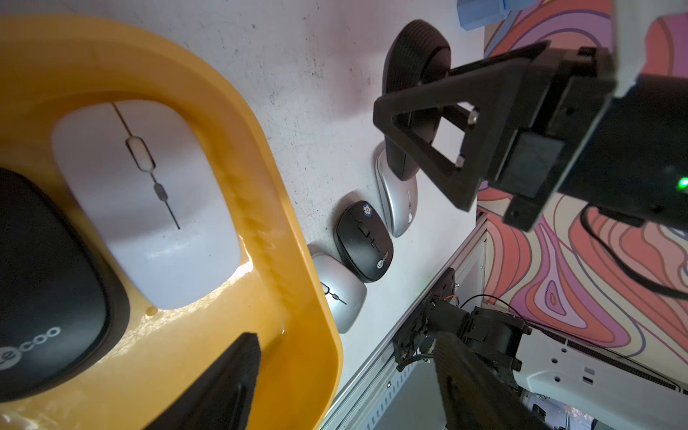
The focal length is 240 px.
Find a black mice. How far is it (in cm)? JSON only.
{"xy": [361, 236], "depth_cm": 24.4}
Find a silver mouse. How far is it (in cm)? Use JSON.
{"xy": [397, 191], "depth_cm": 27.5}
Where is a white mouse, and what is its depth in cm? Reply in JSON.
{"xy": [127, 151], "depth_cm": 11.2}
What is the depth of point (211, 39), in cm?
14.6
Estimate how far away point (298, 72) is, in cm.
18.8
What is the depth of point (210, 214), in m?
0.14
